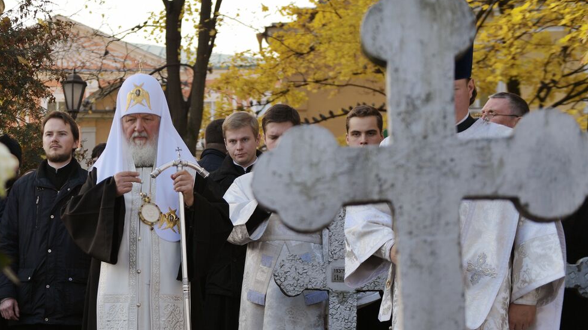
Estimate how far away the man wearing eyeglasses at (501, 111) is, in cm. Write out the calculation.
Opposite edges: (487, 101), (527, 113)
Actual size: about 28.2 cm
Apparent size = sqrt((527 - 487)^2 + (113 - 101)^2) = 42 px
Focal length: about 1000 px
Depth = focal length * actual size / apparent size = 1000 * 28.2 / 42 = 671.4 cm
